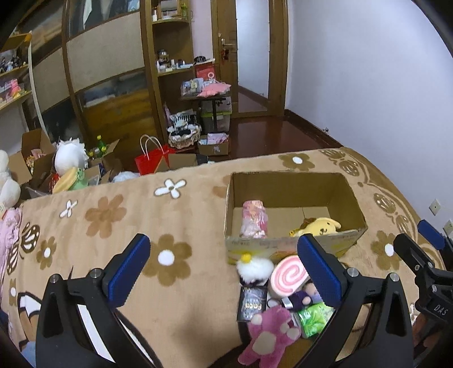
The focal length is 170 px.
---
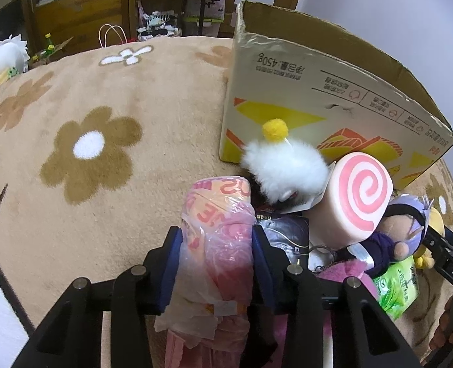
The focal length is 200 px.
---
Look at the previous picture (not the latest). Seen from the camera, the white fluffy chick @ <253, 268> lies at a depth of 25.4 centimetres.
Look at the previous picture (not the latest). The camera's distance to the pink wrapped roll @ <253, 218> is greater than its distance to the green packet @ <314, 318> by 15.3 centimetres.
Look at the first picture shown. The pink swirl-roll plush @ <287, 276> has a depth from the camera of 23.8 centimetres.
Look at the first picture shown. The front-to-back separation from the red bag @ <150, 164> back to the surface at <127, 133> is 41.4 centimetres.
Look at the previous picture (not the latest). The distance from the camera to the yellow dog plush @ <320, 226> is 29.9 centimetres.
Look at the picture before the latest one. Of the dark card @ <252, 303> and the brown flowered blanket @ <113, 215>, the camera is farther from the brown flowered blanket.
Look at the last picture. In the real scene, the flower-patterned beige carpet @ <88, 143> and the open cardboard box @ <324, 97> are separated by 20.4 centimetres, point to point.
